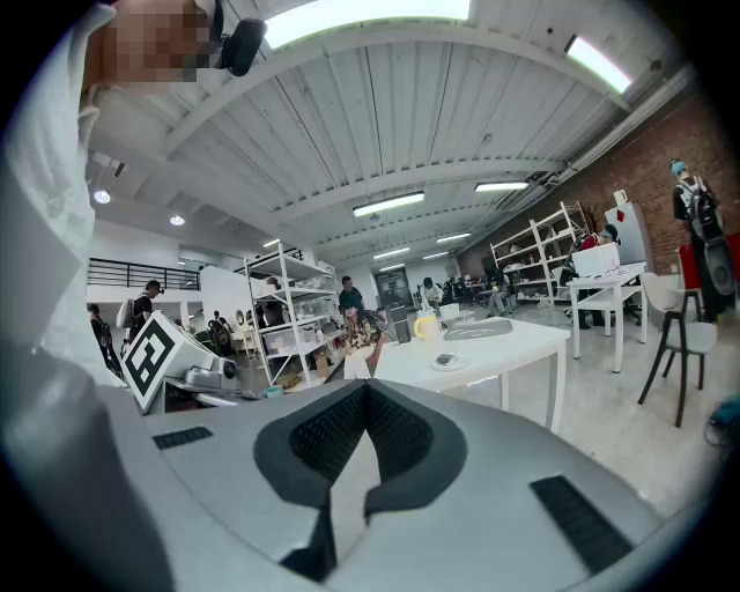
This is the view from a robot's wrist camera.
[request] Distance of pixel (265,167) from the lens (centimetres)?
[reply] About 172.2 cm
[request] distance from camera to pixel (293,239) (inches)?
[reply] About 134.0 in
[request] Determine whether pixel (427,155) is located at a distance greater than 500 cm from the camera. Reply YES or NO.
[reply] NO
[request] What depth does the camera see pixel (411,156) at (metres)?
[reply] About 2.093 m
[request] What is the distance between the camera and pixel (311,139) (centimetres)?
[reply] About 154.3 cm
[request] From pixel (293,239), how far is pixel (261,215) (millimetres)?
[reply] About 990 mm
